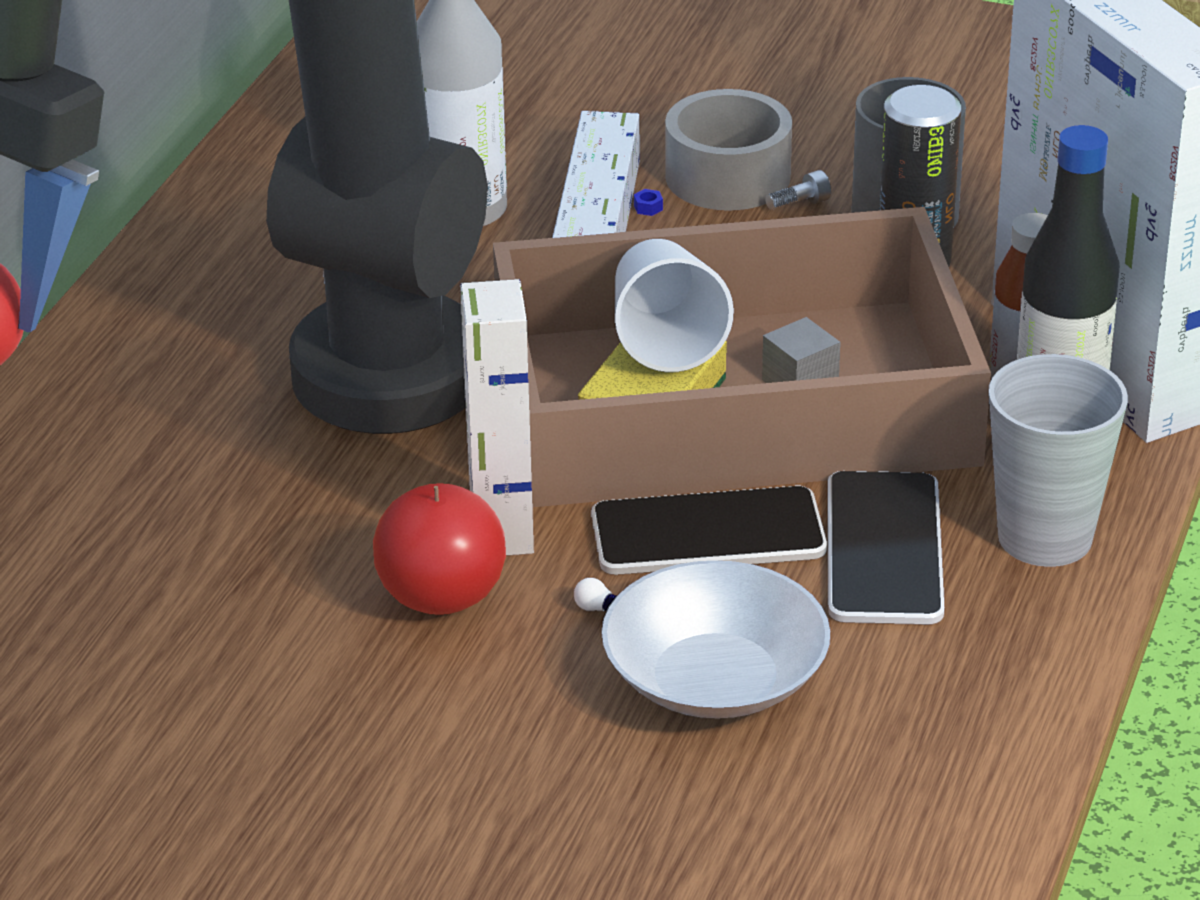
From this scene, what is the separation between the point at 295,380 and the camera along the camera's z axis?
2138 millimetres

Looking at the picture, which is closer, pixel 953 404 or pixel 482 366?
pixel 482 366

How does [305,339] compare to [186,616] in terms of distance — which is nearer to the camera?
[186,616]

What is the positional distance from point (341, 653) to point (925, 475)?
15.88 inches

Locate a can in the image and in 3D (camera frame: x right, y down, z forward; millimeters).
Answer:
[922, 156], at (222, -202, 2192)

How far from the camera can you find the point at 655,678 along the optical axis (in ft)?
6.27

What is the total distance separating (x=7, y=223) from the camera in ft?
7.41

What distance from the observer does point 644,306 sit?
216.1cm

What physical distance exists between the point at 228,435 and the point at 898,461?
445 millimetres

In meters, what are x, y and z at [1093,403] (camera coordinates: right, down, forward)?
(0.309, -0.029, 1.990)

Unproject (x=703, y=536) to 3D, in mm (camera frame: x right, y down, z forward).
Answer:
(66, 55, 2015)

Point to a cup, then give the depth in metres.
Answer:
(670, 307), 2.164 metres

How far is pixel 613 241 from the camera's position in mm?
2169

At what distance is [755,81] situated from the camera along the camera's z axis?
8.155ft

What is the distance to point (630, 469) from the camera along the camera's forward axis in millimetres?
2047

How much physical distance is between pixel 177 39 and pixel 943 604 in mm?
843

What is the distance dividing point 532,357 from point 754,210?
0.25 meters

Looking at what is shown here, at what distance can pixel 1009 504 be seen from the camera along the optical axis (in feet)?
6.50

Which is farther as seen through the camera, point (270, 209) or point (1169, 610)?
point (1169, 610)
